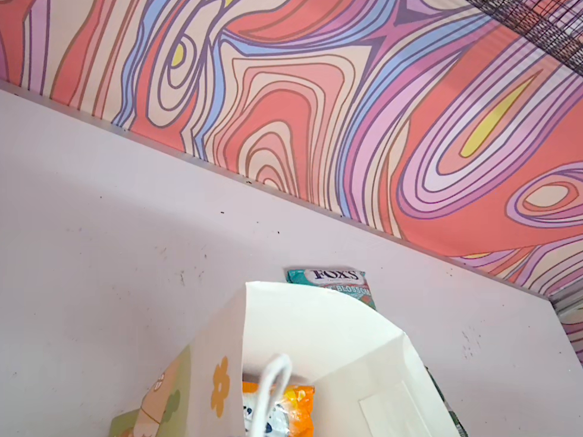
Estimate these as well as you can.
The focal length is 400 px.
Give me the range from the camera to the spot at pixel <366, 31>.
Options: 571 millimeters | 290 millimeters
571 millimeters
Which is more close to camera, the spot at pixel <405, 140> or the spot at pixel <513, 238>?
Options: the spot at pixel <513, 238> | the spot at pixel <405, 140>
the spot at pixel <405, 140>
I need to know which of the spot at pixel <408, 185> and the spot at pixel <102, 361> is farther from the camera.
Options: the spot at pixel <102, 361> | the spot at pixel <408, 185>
the spot at pixel <408, 185>
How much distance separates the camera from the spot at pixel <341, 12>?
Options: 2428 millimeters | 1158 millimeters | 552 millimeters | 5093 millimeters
552 millimeters
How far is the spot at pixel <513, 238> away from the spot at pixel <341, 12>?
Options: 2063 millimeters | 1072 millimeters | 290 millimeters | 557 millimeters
557 millimeters
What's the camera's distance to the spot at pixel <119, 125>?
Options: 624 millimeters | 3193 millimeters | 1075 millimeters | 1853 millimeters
624 millimeters
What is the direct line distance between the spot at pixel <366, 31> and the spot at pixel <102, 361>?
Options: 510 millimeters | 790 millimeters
510 millimeters
